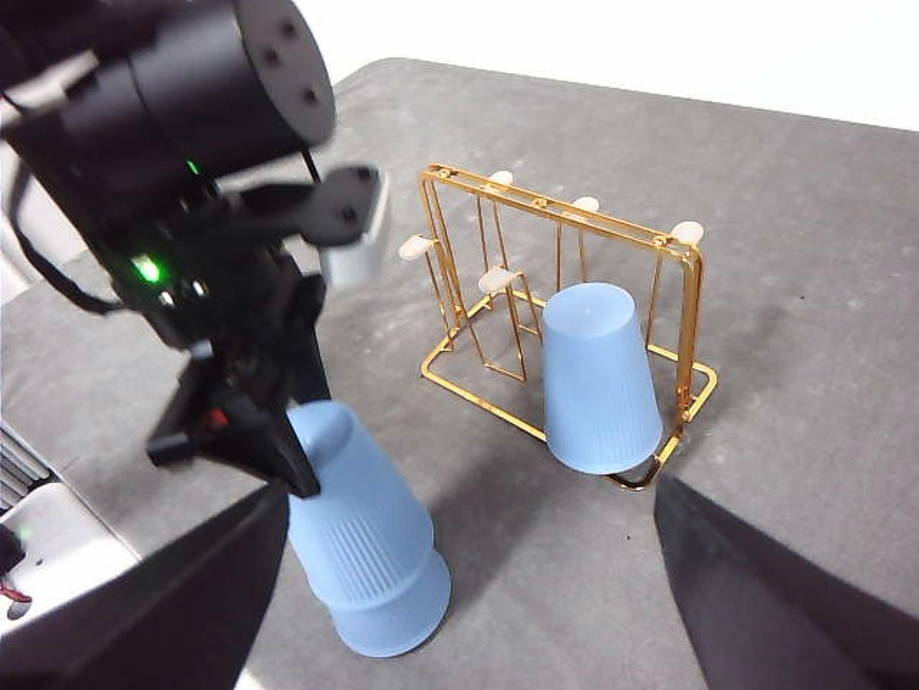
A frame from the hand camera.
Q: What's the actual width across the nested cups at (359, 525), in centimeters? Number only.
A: 7.9
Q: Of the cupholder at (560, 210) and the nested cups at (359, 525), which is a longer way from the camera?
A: cupholder
